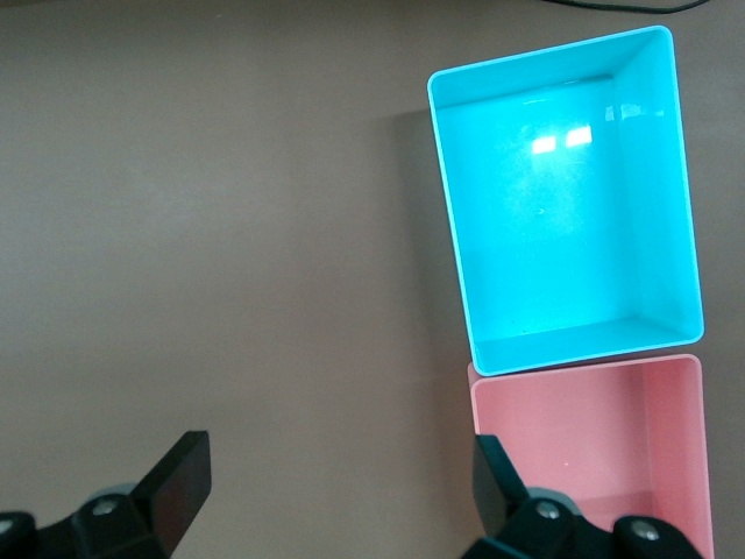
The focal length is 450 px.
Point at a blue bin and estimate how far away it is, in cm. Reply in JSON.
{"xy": [560, 139], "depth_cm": 55.1}
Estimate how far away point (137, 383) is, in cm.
61.8
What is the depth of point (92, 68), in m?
0.577
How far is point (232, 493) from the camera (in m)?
0.625
